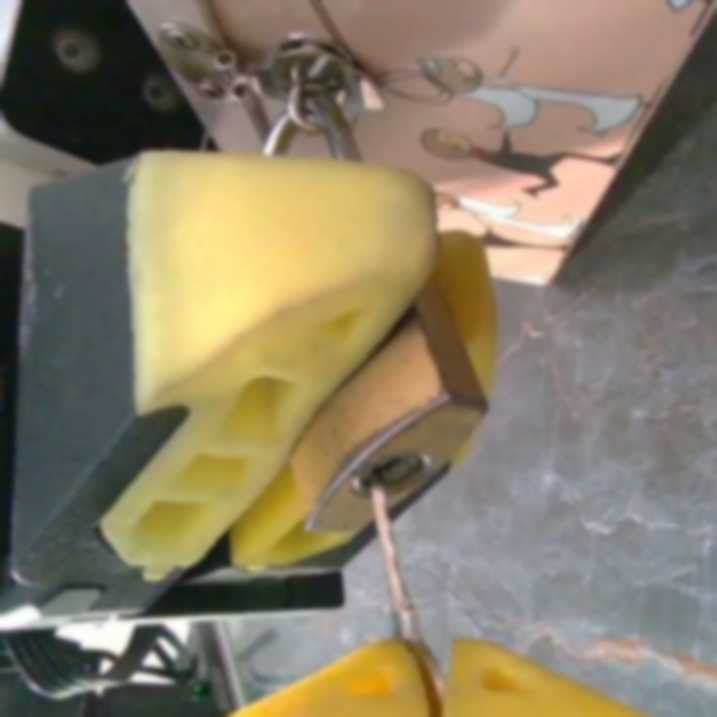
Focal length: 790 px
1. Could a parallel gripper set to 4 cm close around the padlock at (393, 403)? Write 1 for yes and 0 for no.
1
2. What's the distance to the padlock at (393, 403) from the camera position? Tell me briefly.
It's roughly 9.2 cm from the lens.
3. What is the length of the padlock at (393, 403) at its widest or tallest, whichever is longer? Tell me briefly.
close to 3.2 cm
